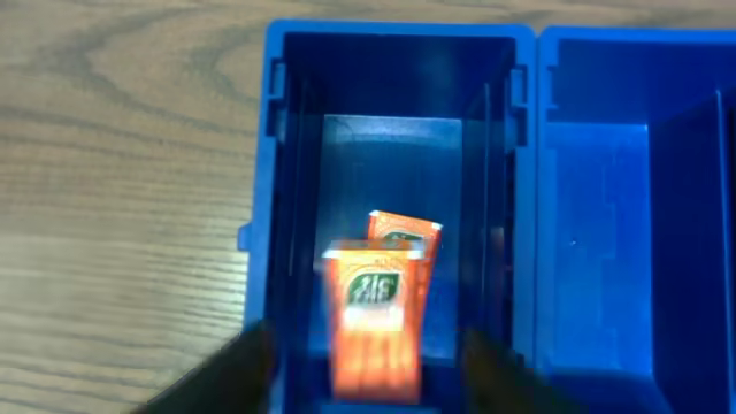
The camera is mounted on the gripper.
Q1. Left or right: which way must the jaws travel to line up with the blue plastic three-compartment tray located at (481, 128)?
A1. right

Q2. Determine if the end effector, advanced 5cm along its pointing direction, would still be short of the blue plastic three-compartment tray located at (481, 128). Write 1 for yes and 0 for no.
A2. 1

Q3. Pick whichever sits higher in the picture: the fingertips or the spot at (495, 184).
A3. the spot at (495, 184)

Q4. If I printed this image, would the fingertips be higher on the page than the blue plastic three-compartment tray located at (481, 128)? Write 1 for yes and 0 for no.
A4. 0

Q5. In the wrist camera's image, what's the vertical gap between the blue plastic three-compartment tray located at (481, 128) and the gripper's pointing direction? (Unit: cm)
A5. up by 3.1cm

